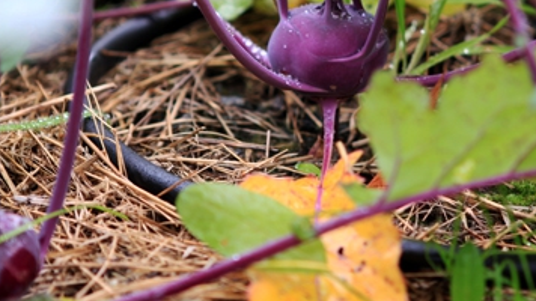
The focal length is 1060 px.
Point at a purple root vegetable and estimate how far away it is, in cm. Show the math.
Location: (327, 48)
Opposite edges: (271, 38), (386, 57)
Size in the image = sqrt((386 - 271)^2 + (57 - 38)^2) = 117 px
Actual size: about 6.4 cm
Distance from the camera = focal length * actual size / size in the image = 1060 * 6.4 / 117 = 58.0 cm
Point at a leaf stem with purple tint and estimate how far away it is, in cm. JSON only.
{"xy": [80, 60], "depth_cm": 46.7}
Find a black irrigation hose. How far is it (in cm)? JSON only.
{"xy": [172, 184], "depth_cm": 57.6}
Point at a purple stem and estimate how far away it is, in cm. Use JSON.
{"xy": [283, 243], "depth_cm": 43.6}
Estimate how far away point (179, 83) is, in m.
0.732
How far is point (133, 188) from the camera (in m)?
0.586
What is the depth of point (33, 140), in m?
0.624
